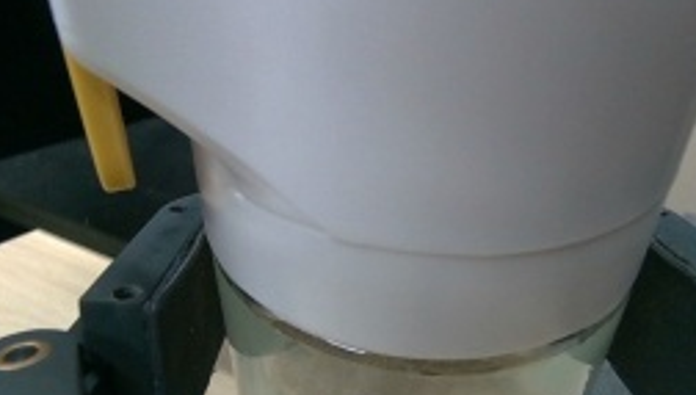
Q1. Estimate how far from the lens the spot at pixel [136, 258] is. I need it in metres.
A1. 0.078

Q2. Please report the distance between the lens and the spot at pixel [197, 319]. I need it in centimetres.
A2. 8.0

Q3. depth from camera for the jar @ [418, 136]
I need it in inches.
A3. 1.7

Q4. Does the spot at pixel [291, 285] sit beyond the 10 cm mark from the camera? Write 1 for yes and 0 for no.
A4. 0

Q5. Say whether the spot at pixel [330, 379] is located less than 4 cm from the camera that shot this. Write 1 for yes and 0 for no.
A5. 0

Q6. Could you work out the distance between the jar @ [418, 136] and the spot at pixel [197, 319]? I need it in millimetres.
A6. 49

